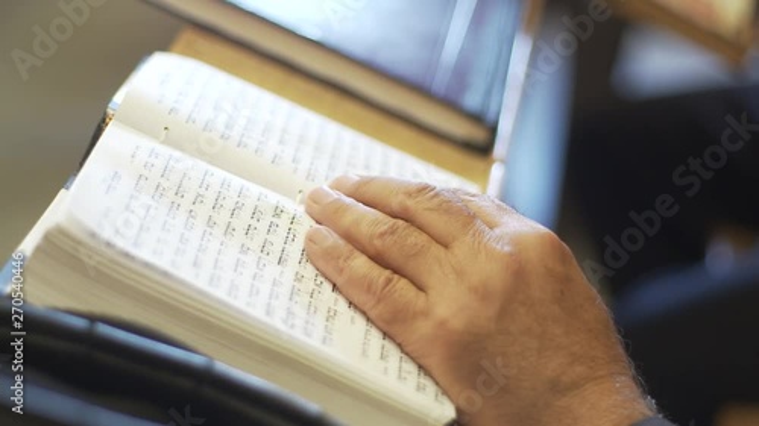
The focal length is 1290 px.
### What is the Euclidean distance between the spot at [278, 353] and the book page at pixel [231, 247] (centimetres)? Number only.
5.8

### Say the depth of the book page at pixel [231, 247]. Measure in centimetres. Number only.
53.7

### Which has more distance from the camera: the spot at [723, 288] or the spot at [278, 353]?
spot at [723, 288]

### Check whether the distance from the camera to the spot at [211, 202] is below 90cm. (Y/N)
Y

